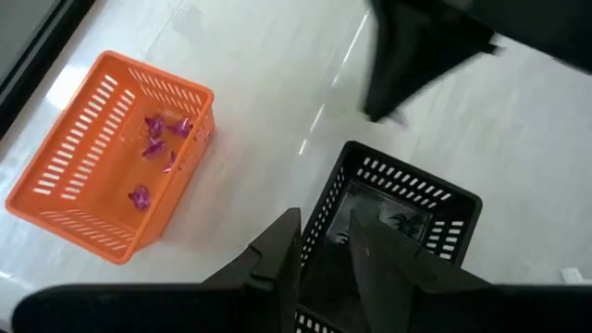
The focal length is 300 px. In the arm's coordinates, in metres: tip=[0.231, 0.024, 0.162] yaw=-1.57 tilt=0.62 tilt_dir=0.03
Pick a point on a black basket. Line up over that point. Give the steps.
Black basket: at (373, 183)
Where the gripper would land: (315, 239)
Error right in the picture ≈ 0.054 m
Error up in the picture ≈ 0.050 m
Picture right, in the arm's axes = (cos(yaw), sin(yaw)) = (cos(-1.57), sin(-1.57)) = (0.001, -1.000)
Picture up, in the arm's axes = (-sin(yaw), cos(yaw)) = (1.000, 0.001)
Move = error right × picture right + error up × picture up = 0.054 × (0.001, -1.000) + 0.050 × (1.000, 0.001) = (0.050, -0.054) m
Goal = tip + move = (0.231, 0.024) + (0.050, -0.054) = (0.281, -0.030) m
Distance to move = √(0.050² + (-0.054)²) = 0.074 m
Lined up to begin with (within 0.02 m)? 0.074 ≥ 0.02, so no
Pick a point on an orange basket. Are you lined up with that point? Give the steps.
Orange basket: at (89, 166)
Where the gripper would land: (315, 239)
Error right in the picture ≈ -0.212 m
Error up in the picture ≈ 0.068 m
Picture right, in the arm's axes = (cos(yaw), sin(yaw)) = (cos(-1.57), sin(-1.57)) = (0.001, -1.000)
Picture up, in the arm's axes = (-sin(yaw), cos(yaw)) = (1.000, 0.001)
Move = error right × picture right + error up × picture up = -0.212 × (0.001, -1.000) + 0.068 × (1.000, 0.001) = (0.068, 0.212) m
Goal = tip + move = (0.231, 0.024) + (0.068, 0.212) = (0.299, 0.236) m
Distance to move = √(0.068² + 0.212²) = 0.223 m
Lined up (within 0.02 m)? 0.223 ≥ 0.02, so no
